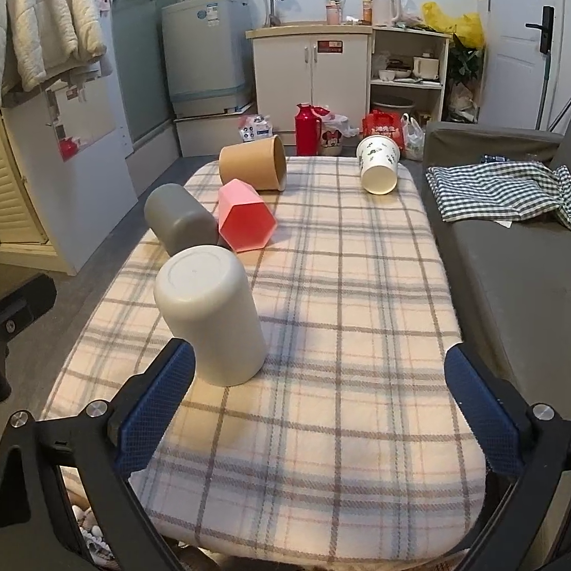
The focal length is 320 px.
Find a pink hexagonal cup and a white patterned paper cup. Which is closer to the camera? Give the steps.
Pink hexagonal cup: at (244, 217), depth ≈ 35.1 cm
White patterned paper cup: at (378, 164), depth ≈ 44.4 cm
Comparison: 35.1 < 44.4
Answer: pink hexagonal cup
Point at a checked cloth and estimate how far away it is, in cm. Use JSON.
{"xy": [507, 194], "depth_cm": 81.1}
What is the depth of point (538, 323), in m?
0.51
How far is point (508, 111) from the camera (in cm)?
146.7
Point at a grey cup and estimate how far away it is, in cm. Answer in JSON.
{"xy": [180, 217], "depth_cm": 32.4}
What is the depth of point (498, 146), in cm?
97.2
